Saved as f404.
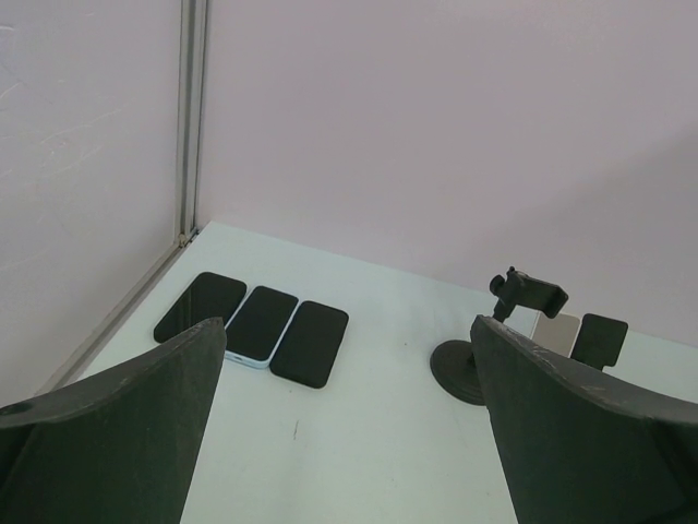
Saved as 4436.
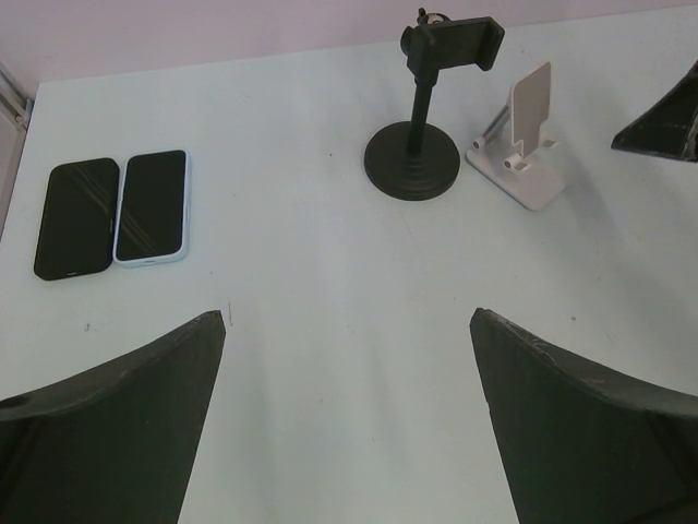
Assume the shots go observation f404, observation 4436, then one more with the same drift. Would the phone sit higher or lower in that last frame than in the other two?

higher

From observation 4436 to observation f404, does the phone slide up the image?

no

